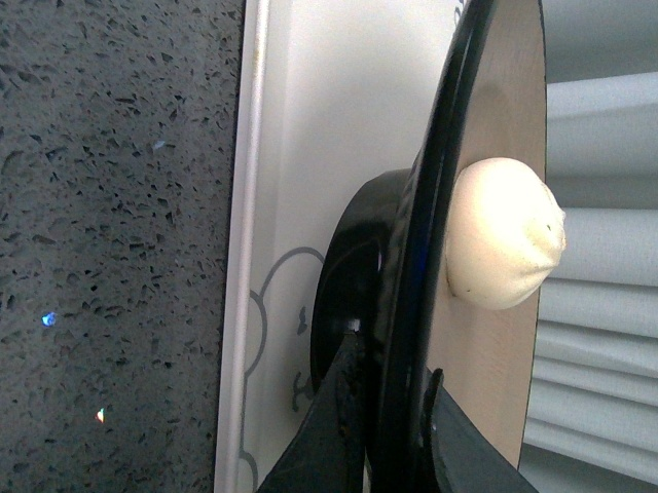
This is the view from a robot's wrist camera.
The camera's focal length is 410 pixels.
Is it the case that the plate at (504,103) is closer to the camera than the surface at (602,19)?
yep

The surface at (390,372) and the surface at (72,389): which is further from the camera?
the surface at (72,389)

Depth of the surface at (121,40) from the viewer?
97 mm

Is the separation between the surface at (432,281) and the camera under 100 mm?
yep

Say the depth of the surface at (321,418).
71 mm

